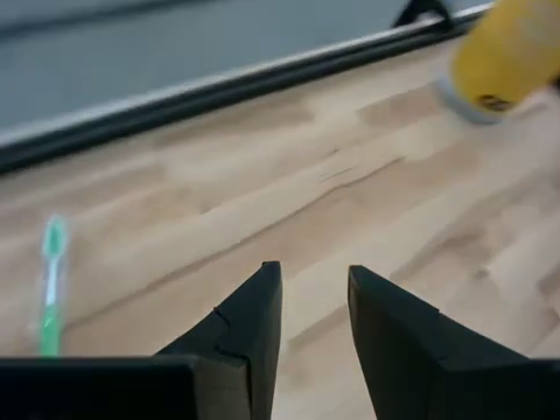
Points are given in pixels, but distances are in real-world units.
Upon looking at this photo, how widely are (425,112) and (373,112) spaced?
7.2 centimetres

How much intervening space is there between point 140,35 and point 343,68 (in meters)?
1.411

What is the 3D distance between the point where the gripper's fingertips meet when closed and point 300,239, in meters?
0.246

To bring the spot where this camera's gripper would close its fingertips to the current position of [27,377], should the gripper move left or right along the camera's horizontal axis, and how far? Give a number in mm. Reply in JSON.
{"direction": "left", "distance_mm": 34}

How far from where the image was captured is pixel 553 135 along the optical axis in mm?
507

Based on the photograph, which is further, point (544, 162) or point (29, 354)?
point (544, 162)

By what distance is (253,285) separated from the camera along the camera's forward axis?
0.091 m

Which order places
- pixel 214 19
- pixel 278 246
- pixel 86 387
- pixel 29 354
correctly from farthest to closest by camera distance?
1. pixel 214 19
2. pixel 278 246
3. pixel 29 354
4. pixel 86 387

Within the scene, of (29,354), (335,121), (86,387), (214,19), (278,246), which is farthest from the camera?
(214,19)

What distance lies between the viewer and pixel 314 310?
330mm

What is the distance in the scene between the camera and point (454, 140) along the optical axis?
45.8 cm

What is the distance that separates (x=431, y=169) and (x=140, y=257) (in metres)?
0.322

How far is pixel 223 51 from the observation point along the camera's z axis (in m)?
1.639

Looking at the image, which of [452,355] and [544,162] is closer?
[452,355]

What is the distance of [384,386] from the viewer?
79 mm

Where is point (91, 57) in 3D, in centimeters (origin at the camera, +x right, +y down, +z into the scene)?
(-73.7, -59.6, 147.4)

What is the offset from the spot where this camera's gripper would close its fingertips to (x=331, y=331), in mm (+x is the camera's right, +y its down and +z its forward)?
(35, 86, 217)

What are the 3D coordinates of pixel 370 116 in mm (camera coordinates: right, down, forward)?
(106, -110, 441)

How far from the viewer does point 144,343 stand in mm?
289

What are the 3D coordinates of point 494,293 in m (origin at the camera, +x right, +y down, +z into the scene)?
(0.218, 0.085, 0.380)

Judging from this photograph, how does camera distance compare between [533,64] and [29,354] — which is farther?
[533,64]

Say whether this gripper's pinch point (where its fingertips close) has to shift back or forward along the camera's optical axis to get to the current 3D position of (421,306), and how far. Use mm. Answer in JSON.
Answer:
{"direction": "back", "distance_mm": 31}

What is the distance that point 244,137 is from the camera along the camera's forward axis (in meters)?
0.389

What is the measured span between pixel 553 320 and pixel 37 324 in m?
0.475

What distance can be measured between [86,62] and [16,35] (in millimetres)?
274

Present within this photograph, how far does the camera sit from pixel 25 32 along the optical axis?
1.454 metres

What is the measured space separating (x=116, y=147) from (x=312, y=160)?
19.1cm
